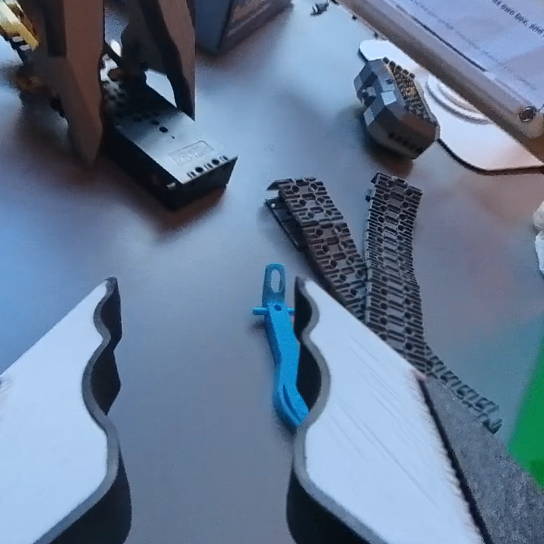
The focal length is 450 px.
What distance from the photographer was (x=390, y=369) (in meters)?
0.098

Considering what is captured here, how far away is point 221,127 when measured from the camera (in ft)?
1.246

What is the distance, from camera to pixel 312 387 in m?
0.103

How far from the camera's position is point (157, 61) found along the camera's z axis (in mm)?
329

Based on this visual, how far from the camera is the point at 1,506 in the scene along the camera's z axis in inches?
2.29

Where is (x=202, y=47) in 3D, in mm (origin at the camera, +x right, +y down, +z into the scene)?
(-73, -207, 452)

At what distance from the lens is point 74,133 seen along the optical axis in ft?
0.897

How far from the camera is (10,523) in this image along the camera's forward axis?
0.184ft

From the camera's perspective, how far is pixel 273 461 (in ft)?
0.681

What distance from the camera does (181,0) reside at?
0.307 m
